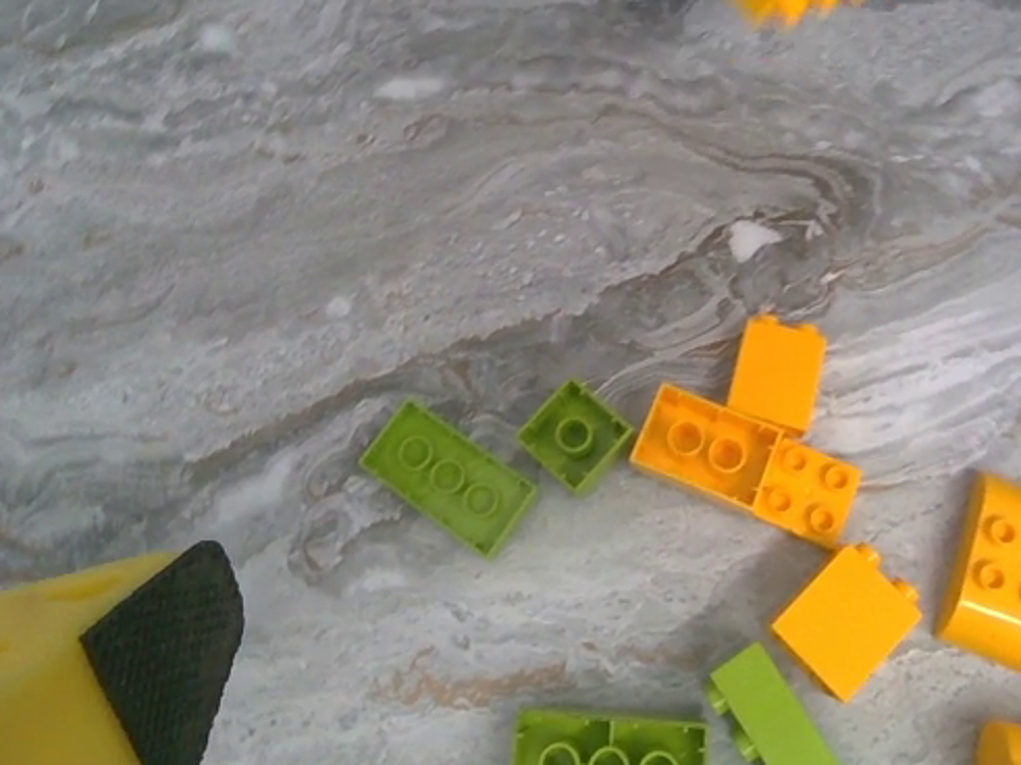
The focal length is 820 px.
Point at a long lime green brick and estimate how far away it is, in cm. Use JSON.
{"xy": [421, 456], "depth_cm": 31.3}
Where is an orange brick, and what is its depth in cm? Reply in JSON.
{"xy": [1015, 524], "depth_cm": 28.1}
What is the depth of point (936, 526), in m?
0.30
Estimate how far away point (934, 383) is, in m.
0.32
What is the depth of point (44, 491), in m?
0.33
